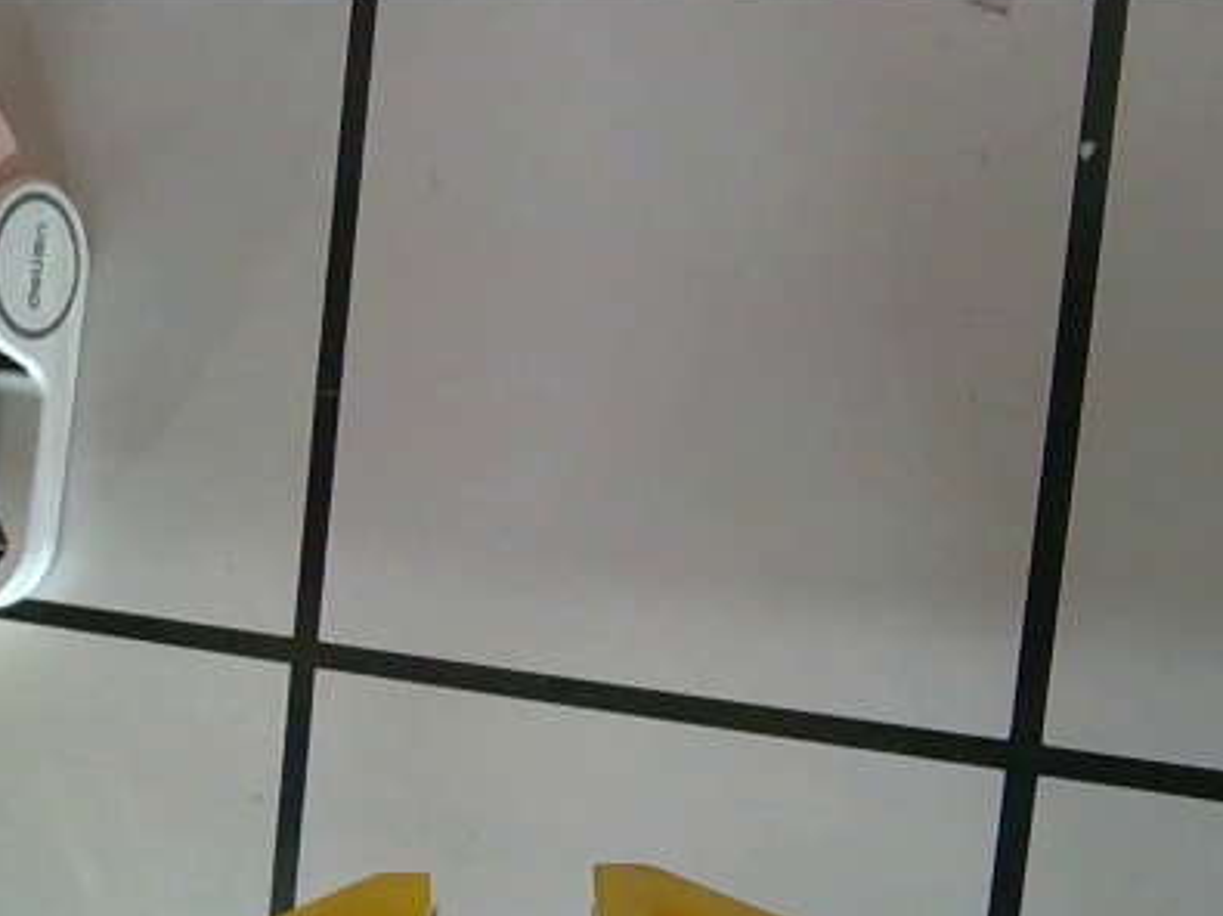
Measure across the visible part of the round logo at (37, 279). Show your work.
Real size ~ 2.2 cm
Edges: (37, 190), (37, 338)
Size in pixels = 338 - 190 = 148 px
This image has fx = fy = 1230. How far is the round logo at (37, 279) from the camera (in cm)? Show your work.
Depth = focal length * real size / size in pixels = 1230 * 2.2 / 148 = 18.3 cm
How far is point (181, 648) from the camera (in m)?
0.186
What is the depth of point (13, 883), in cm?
19.4
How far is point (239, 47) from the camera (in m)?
0.182
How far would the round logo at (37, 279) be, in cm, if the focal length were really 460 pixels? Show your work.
Depth = focal length * real size / size in pixels = 460 * 2.2 / 148 = 6.8 cm
